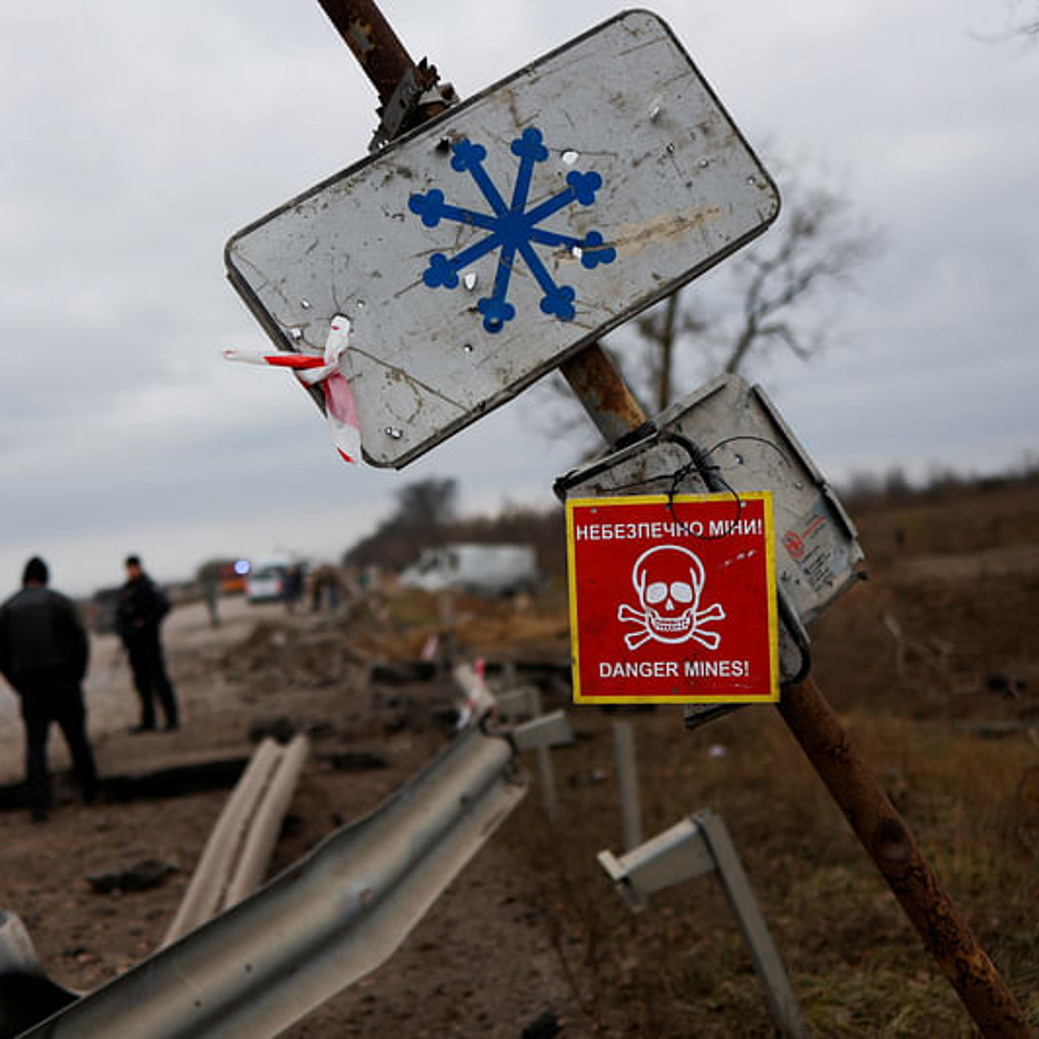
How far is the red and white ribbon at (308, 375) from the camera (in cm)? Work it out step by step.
Endpoints: (227, 349), (360, 462)
Actual size ≈ 32.0 cm
Size in pixels = √((360 − 227)² + (462 − 349)²) = 175 px
Focal length ≈ 1100 px
Distance = focal length × actual size / size in pixels = 1100 × 32.0 / 175 = 201.1 cm
